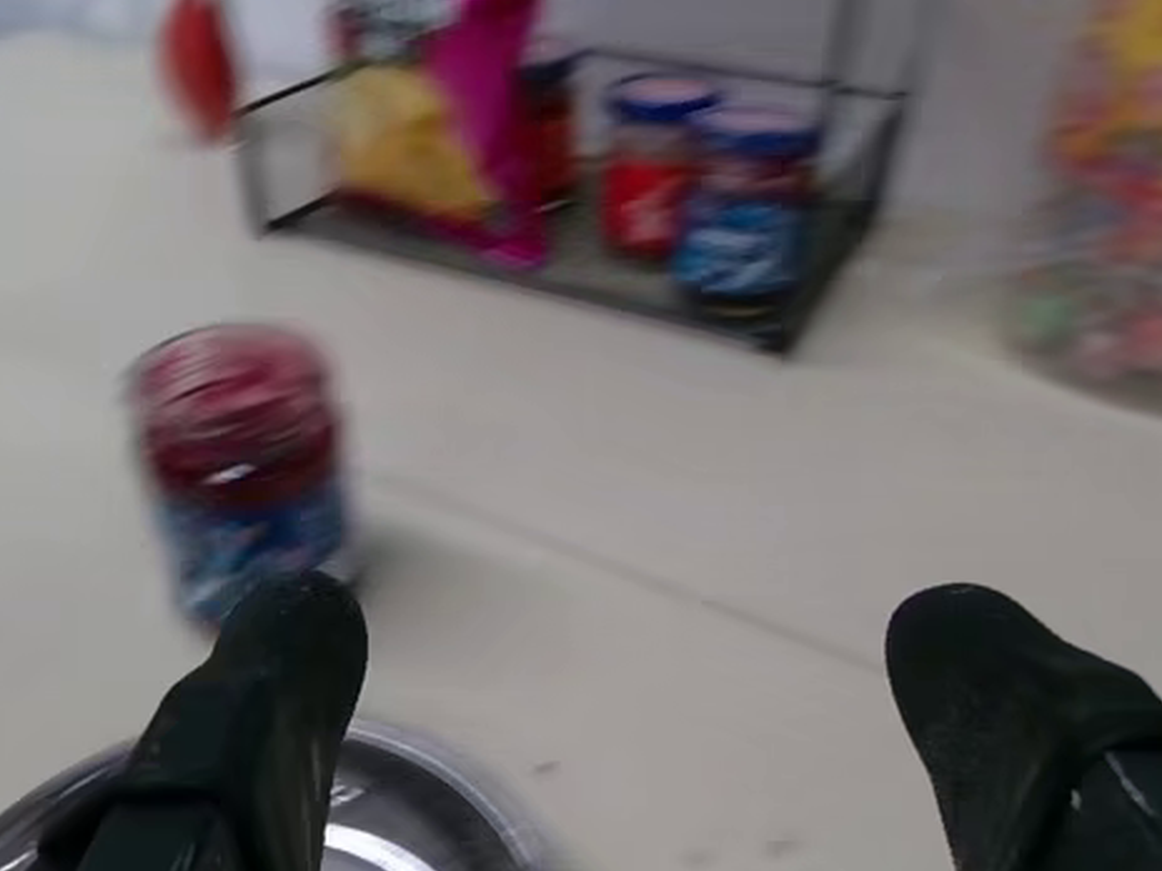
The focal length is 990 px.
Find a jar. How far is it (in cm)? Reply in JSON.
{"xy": [654, 103], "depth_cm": 45.2}
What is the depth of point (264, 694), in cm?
7.8
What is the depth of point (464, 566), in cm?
32.5
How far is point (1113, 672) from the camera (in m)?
0.077
